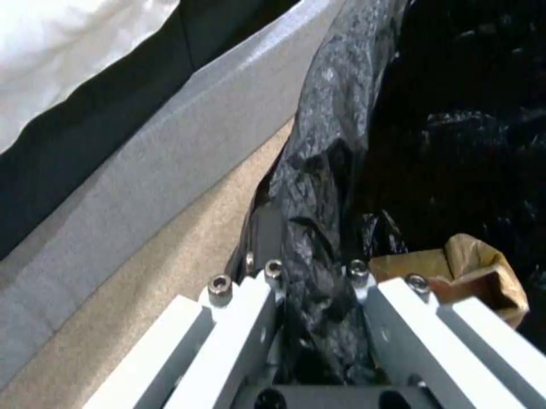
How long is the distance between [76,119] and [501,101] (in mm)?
421

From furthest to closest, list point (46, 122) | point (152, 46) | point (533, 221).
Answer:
point (152, 46)
point (46, 122)
point (533, 221)

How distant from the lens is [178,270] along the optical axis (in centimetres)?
51.2

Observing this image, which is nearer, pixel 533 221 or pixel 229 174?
pixel 533 221

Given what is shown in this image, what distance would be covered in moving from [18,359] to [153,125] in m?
0.342

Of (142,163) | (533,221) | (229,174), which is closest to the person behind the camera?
(533,221)

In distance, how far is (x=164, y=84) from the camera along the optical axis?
1.416 ft

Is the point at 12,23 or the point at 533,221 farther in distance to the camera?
the point at 12,23

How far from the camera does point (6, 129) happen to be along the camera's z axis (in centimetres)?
25.9

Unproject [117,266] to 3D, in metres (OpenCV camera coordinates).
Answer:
(-0.286, 0.088, 0.504)

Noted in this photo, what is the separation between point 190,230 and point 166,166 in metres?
0.114

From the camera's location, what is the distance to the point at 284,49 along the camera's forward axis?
0.570 m

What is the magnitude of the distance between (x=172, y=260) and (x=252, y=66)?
1.040ft

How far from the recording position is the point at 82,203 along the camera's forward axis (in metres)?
0.399

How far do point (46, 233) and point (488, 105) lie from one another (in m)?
0.503

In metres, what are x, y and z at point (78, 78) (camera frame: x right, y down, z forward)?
(-0.210, -0.100, 0.296)

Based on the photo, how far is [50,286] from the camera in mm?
414

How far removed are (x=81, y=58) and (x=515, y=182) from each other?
0.399 meters

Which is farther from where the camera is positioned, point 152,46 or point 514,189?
point 152,46

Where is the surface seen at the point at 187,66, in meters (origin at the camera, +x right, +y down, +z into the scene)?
(-0.141, -0.169, 0.458)

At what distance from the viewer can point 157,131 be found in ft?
1.455

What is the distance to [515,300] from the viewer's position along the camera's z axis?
0.162 metres

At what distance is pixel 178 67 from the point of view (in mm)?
444
